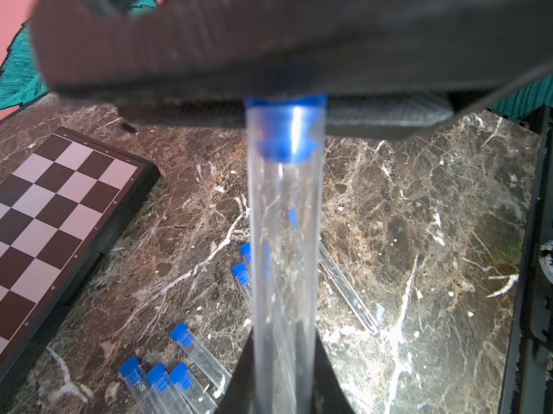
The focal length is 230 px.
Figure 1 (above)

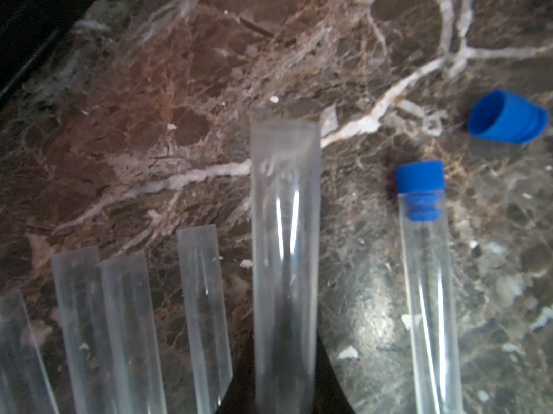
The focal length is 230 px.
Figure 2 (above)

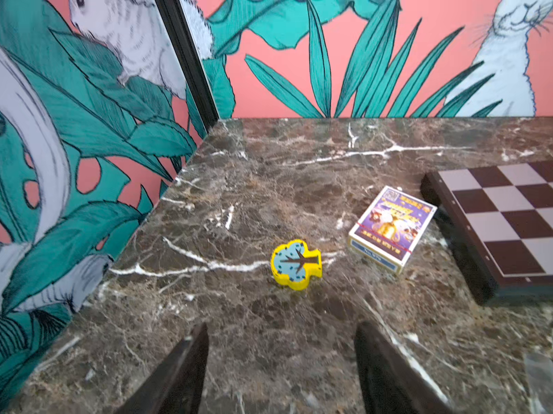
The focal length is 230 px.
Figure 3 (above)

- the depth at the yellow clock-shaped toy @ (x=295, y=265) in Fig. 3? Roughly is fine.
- Roughly 248 millimetres.
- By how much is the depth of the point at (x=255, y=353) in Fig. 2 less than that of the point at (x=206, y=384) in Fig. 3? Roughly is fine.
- 128 millimetres.
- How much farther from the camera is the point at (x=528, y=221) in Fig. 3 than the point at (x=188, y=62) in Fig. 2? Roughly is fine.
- 120 millimetres.
